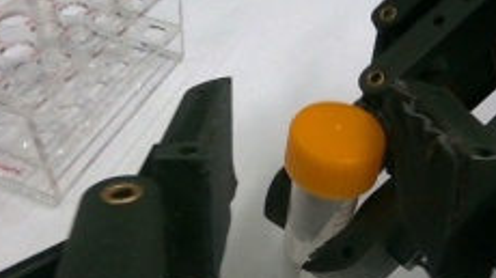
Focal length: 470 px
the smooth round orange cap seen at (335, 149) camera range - 9.9 centimeters
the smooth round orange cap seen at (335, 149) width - 2.0 centimeters
